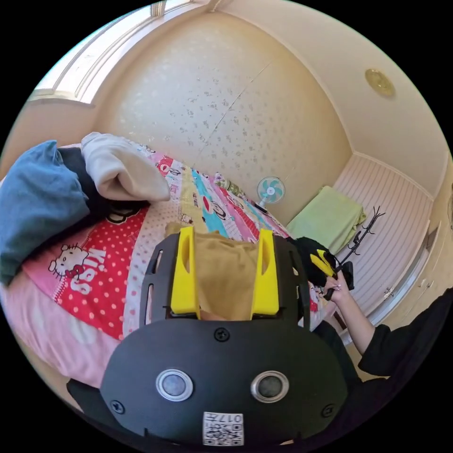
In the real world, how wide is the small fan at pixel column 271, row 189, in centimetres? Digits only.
37
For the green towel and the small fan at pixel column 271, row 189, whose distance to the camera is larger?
green towel
